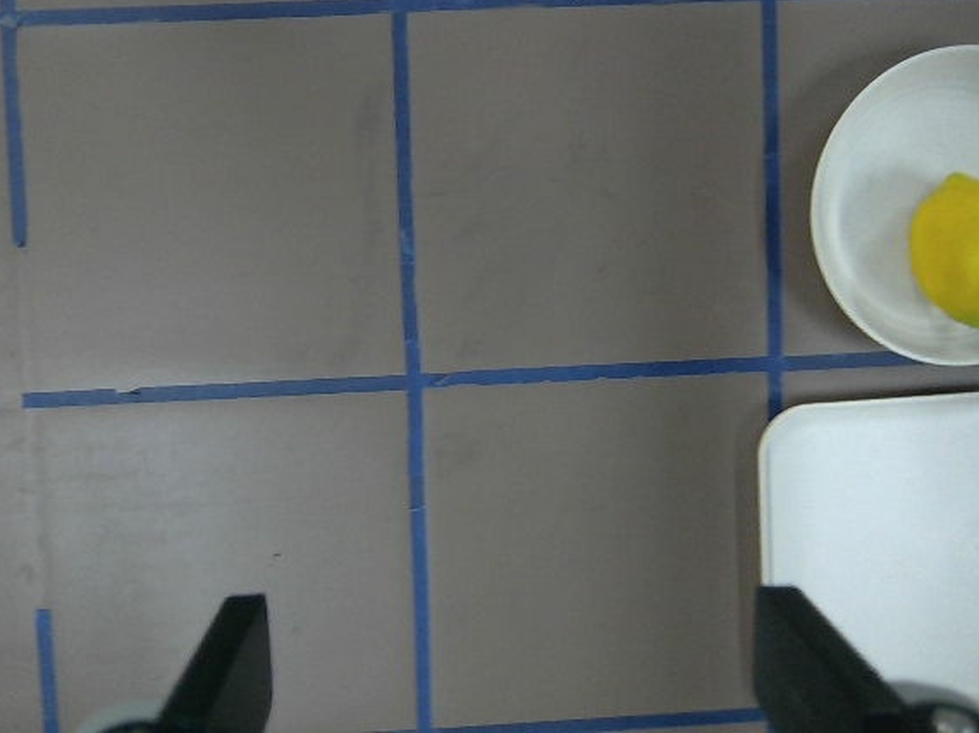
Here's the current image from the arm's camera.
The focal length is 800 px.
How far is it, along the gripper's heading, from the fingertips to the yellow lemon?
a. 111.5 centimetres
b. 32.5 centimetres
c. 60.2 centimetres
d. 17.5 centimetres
b
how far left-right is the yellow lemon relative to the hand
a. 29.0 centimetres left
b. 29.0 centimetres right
b
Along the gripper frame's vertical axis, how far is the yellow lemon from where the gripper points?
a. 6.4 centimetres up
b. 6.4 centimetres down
a
